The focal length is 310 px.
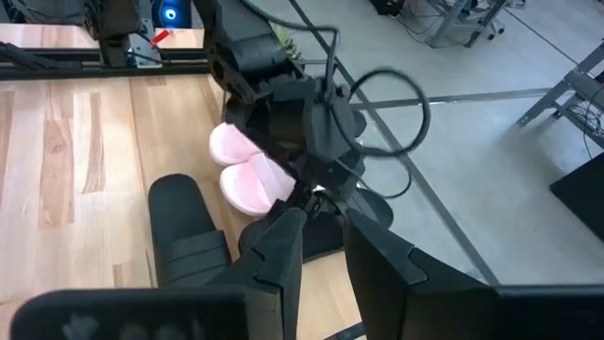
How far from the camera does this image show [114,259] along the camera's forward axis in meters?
0.432

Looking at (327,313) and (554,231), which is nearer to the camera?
(327,313)

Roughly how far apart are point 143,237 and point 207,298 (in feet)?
1.605

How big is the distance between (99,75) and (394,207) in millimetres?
1544

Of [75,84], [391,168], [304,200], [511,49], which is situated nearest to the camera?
[304,200]

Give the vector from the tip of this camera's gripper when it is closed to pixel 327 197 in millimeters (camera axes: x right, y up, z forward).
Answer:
(23, -18, 273)

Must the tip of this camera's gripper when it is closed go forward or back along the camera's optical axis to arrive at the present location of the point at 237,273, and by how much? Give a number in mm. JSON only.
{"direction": "back", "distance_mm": 46}

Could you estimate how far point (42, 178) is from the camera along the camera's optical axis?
473mm

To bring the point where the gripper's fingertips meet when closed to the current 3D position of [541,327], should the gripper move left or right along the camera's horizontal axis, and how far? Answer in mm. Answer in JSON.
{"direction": "right", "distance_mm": 17}

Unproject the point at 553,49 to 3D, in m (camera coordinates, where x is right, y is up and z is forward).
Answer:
(3.377, 1.581, 4.076)

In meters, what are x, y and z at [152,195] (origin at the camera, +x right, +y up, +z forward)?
(-0.232, -0.042, 0.480)

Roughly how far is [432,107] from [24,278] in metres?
2.632

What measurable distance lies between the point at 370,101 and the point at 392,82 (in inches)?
15.81

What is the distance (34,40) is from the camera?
63.5 centimetres

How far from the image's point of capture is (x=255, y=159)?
50.6cm

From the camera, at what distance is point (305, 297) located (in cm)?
45.2

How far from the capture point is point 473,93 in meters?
2.812

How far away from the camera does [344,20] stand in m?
3.102

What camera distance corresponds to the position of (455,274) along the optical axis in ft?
0.206

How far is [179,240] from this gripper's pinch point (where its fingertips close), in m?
0.353

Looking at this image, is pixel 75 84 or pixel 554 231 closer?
pixel 75 84

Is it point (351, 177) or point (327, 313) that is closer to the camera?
point (351, 177)

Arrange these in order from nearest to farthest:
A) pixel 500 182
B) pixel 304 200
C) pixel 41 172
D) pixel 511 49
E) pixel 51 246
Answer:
pixel 304 200, pixel 51 246, pixel 41 172, pixel 500 182, pixel 511 49

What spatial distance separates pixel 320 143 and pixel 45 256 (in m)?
0.409

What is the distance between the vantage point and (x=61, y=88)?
588 millimetres

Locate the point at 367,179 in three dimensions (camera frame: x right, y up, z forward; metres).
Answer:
(0.398, -0.070, 1.840)

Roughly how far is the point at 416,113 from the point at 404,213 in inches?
38.80
